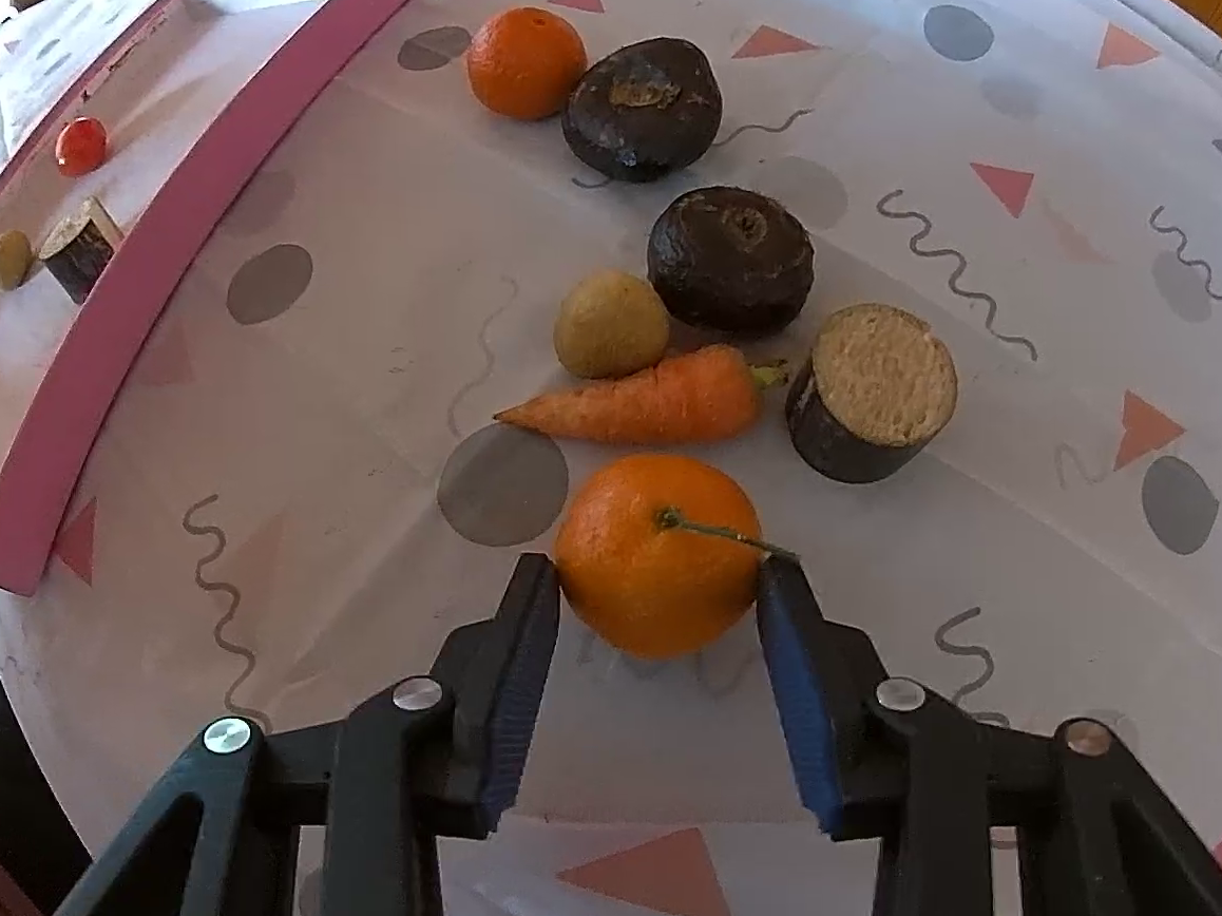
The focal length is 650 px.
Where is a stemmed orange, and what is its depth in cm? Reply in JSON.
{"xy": [661, 554], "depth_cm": 11.1}
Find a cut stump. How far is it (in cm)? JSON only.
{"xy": [872, 390], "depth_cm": 13.2}
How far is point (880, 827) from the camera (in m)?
0.063
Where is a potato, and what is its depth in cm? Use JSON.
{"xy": [610, 325], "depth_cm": 14.7}
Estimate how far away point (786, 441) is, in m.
0.154
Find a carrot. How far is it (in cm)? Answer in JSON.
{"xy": [645, 396], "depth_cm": 14.4}
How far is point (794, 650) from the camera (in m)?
0.091
